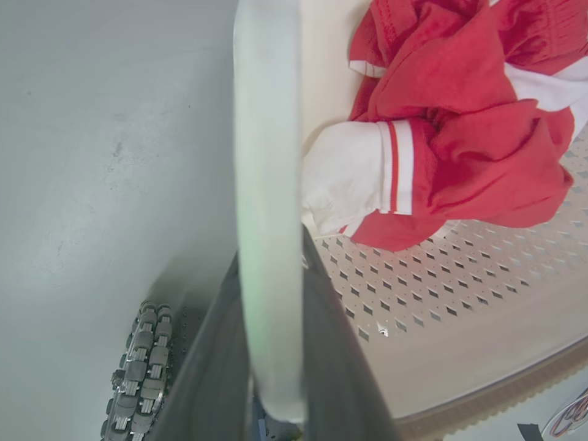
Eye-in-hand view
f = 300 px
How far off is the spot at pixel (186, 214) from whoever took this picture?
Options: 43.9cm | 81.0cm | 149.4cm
43.9cm
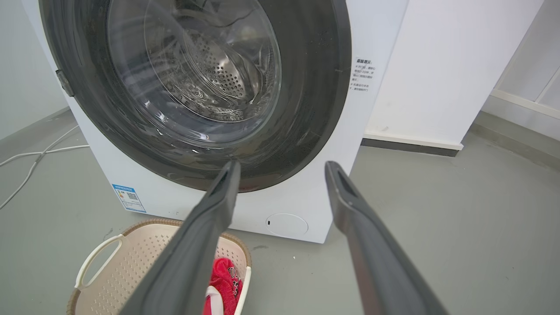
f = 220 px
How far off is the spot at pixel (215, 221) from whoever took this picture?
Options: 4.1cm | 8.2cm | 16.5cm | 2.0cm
8.2cm
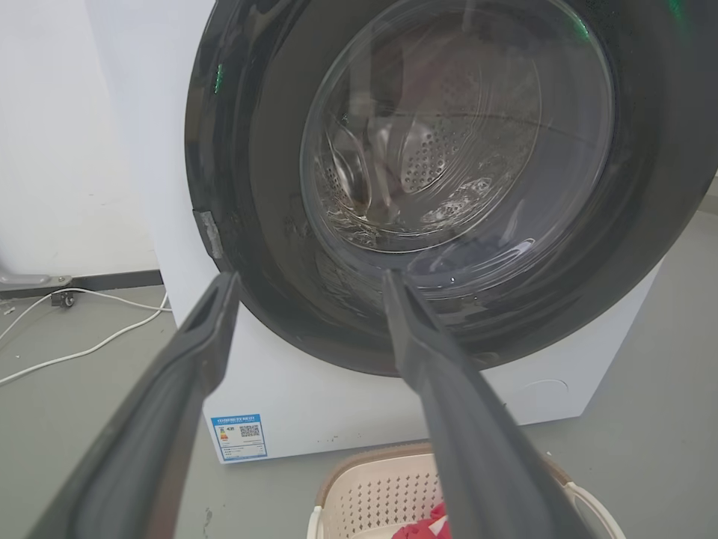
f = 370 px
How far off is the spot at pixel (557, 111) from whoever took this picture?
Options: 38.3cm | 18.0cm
38.3cm
